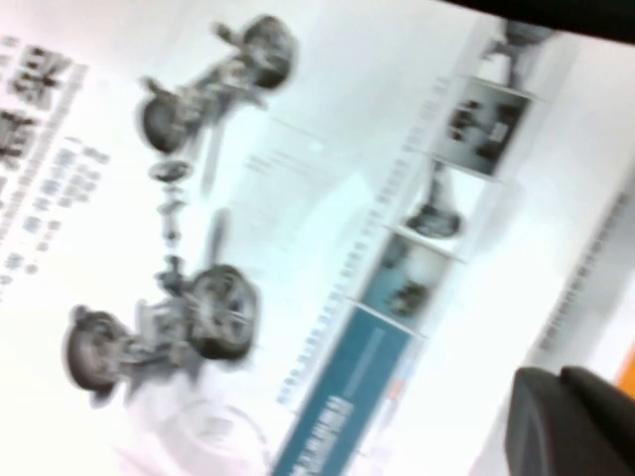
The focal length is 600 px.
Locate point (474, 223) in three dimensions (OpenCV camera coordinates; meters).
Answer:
(0.047, -0.008, 0.179)

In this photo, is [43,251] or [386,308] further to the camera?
[43,251]

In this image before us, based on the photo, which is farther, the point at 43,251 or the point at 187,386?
the point at 43,251

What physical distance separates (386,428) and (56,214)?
5.76 inches

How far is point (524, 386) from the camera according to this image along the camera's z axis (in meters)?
0.110

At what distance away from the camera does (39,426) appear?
222mm

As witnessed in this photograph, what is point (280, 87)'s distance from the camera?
209mm

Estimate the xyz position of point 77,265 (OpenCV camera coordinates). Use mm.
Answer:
(-88, 5, 225)

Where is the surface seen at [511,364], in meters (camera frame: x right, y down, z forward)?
(0.055, 0.032, 0.171)

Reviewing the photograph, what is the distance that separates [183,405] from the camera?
20.4cm

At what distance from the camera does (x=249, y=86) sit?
21.2 centimetres

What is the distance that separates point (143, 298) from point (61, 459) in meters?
0.065

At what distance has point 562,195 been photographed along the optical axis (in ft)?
0.551

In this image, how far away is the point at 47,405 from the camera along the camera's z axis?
22.2cm

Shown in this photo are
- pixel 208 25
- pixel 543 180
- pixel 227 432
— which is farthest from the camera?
pixel 208 25

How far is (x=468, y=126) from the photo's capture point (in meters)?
0.183

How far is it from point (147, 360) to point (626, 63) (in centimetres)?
17.4

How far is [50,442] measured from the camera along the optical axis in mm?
219

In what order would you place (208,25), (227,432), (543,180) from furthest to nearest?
(208,25) > (227,432) > (543,180)

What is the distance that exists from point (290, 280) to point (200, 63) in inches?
3.43

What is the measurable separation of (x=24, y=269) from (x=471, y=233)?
167mm

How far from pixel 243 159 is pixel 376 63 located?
5.5 cm
